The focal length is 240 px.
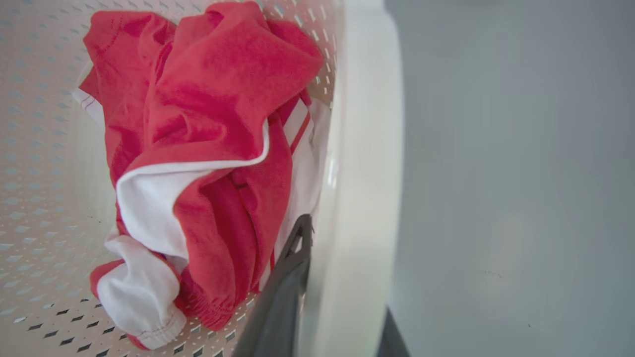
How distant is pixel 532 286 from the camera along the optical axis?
0.169m

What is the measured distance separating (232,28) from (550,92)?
0.197 meters

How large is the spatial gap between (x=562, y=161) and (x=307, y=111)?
0.173m

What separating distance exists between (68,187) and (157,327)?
161 millimetres

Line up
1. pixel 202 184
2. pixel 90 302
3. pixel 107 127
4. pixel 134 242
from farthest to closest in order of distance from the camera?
pixel 107 127, pixel 90 302, pixel 134 242, pixel 202 184

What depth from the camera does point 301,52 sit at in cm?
10.4

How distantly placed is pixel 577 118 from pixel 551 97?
0.071 ft

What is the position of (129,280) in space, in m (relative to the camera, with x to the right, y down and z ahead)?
(-0.092, 0.040, 0.118)

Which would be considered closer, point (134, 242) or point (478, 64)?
point (134, 242)

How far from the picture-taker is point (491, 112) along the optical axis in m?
0.163

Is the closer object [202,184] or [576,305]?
[202,184]

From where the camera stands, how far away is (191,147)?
0.105 meters

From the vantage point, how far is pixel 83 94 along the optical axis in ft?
0.632

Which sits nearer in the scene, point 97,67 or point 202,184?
point 202,184

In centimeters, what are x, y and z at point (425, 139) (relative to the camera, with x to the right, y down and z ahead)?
(7.8, -4.2, 17.4)

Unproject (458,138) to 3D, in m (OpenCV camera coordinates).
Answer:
(0.099, -0.042, 0.170)

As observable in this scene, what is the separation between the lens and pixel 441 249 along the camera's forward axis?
18.0 cm

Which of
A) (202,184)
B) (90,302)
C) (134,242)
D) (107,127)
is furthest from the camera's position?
(107,127)

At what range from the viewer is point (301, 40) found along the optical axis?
11.5cm

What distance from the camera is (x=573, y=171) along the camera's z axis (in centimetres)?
15.6

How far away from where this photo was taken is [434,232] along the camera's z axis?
17.9cm

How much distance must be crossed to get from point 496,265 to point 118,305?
233 millimetres

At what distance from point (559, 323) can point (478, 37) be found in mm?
209
